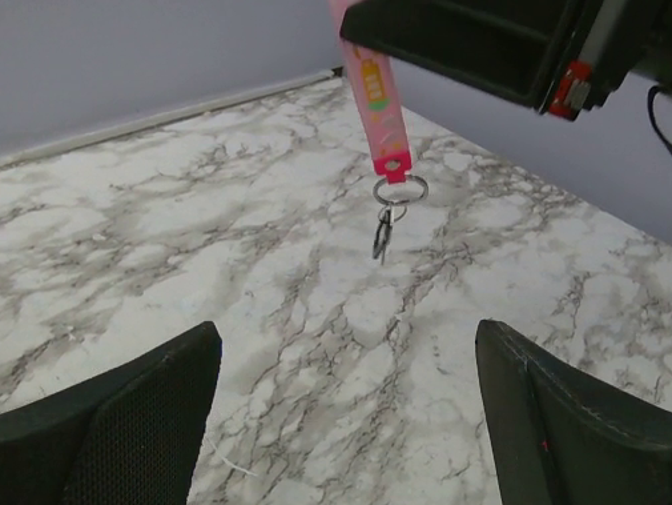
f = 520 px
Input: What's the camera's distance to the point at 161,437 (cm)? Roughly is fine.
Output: 11
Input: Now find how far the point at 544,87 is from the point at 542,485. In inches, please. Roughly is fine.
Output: 6
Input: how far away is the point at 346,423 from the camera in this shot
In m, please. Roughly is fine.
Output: 0.37
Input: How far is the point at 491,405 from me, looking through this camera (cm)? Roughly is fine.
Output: 13
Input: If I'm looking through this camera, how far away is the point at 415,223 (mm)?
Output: 582
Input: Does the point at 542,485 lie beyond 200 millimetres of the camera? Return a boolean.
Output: false
